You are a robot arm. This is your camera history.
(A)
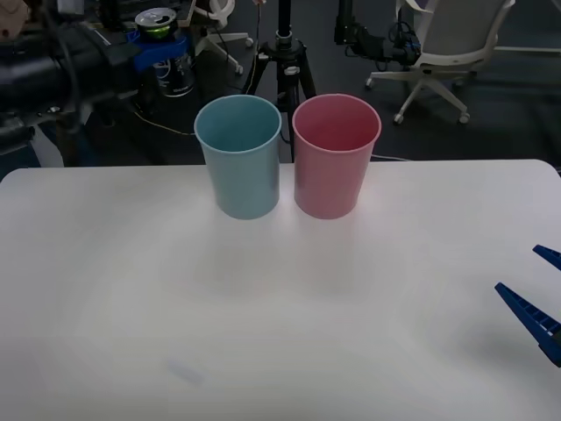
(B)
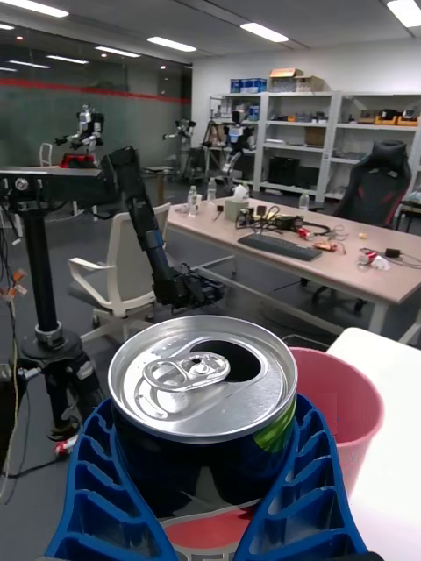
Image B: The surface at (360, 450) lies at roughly 1.1 feet from the camera.
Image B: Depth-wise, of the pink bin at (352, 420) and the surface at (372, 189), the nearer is the pink bin at (352, 420).
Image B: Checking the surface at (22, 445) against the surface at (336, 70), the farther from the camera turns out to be the surface at (336, 70).
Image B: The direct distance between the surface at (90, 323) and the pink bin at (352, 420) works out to 7.4 feet.
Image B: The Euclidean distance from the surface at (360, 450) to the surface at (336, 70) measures 24.4 feet.
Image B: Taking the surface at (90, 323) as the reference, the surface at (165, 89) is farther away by 16.3 feet.
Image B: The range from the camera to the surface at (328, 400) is 1.6 feet.
